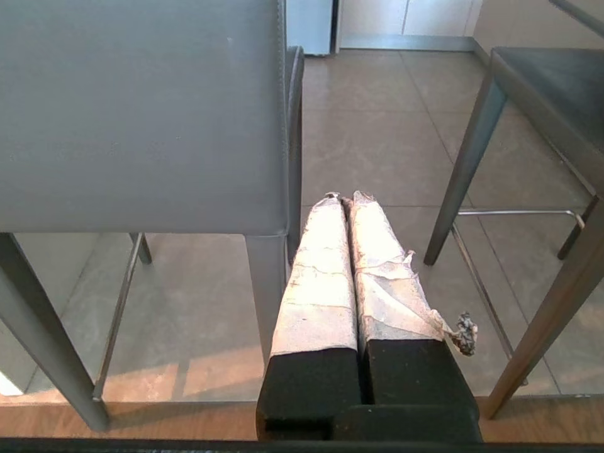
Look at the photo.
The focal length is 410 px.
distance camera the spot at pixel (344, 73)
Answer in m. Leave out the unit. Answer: 1.92
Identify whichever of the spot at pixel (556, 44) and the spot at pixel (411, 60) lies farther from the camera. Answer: spot at pixel (411, 60)
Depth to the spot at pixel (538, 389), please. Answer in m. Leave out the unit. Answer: 0.84
